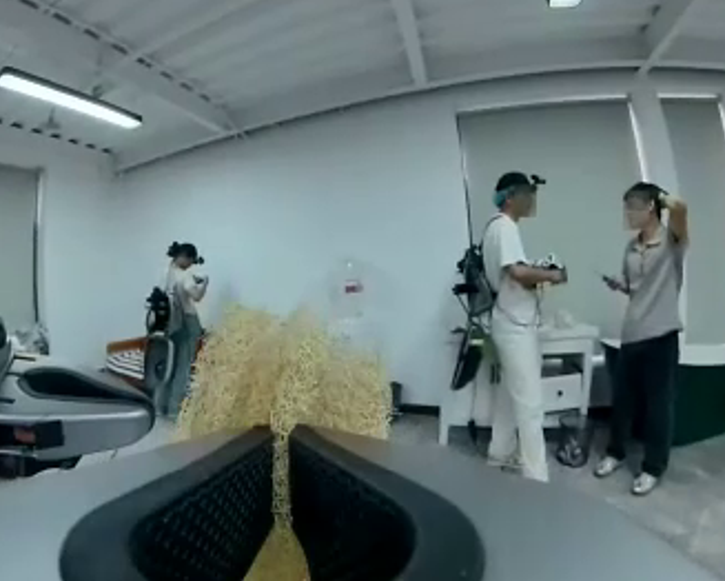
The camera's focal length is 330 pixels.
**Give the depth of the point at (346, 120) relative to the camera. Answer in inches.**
104.7 in

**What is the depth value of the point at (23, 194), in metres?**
2.261 m

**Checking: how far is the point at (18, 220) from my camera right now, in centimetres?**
225.8 cm

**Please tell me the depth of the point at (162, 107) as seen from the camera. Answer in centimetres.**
235.8 cm

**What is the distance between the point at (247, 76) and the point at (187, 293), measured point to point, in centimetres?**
179.6 cm

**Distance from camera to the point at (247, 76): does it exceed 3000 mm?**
No

